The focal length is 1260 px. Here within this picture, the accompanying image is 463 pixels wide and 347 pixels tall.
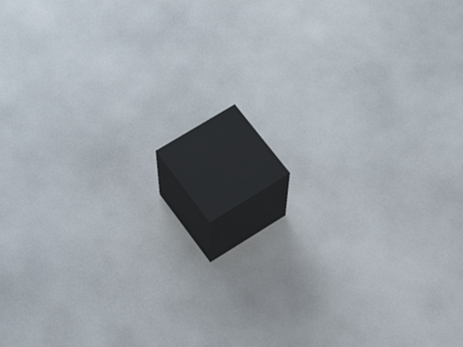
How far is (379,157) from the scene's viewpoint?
2.201ft

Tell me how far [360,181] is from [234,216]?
8.5 centimetres

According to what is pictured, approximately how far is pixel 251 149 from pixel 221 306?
0.080 m

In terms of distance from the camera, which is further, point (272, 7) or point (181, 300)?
point (272, 7)

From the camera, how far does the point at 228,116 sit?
2.058ft

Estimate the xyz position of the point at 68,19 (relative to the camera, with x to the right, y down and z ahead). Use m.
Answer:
(-0.092, -0.086, 0.710)

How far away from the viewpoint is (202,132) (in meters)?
0.623

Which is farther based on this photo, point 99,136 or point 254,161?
point 99,136

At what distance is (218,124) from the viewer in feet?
2.050

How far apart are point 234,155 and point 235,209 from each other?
0.028 metres

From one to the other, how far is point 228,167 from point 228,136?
0.017 metres

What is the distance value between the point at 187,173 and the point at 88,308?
85mm

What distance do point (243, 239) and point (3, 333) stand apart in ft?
0.422

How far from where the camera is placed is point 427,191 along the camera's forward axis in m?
0.662

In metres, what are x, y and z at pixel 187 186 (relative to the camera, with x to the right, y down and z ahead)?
(-0.021, 0.006, 0.609)

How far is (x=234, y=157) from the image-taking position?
0.616 m

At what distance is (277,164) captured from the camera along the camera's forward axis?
0.615m

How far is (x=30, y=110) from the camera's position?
0.683 meters

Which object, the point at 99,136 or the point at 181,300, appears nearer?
the point at 181,300

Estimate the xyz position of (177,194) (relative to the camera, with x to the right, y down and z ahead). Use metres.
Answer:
(-0.027, 0.010, 0.625)

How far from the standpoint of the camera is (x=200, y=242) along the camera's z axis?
637 mm
